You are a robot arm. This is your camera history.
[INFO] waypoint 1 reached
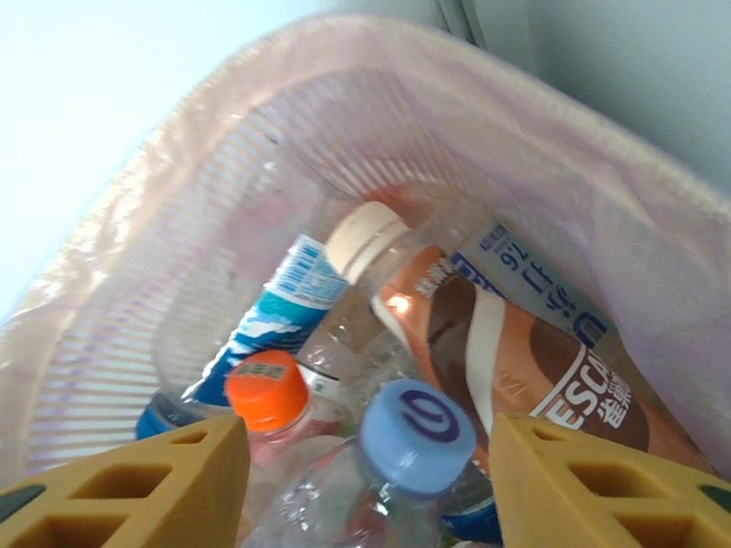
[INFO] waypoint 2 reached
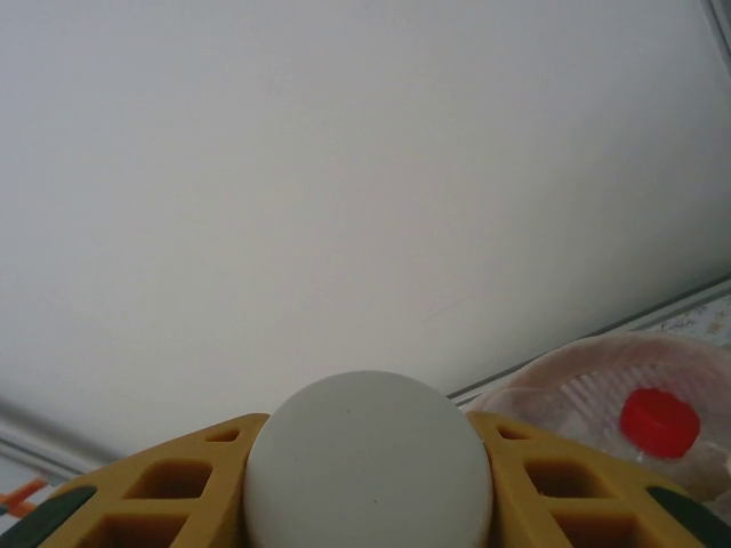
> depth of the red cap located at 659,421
Measured from the camera, the red cap located at 659,421 is 21.4 centimetres away.
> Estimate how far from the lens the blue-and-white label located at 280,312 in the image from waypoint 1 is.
From where the picture was taken, the blue-and-white label located at 280,312 in the image from waypoint 1 is about 19.2 centimetres away.
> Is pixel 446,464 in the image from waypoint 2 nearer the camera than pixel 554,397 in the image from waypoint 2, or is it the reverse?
Looking at pixel 446,464 in the image from waypoint 2 and pixel 554,397 in the image from waypoint 2, what sits nearer the lens is pixel 446,464 in the image from waypoint 2.
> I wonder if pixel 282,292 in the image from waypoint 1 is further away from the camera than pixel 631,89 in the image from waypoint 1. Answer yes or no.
no
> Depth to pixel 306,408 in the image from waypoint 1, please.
Pixel 306,408 in the image from waypoint 1 is at a depth of 18.7 centimetres.
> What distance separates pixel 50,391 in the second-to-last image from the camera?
The z-distance from the camera to pixel 50,391 in the second-to-last image is 20.5 centimetres.
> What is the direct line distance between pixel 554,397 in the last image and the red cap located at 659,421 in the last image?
Pixel 554,397 in the last image and the red cap located at 659,421 in the last image sit about 5.0 centimetres from each other.
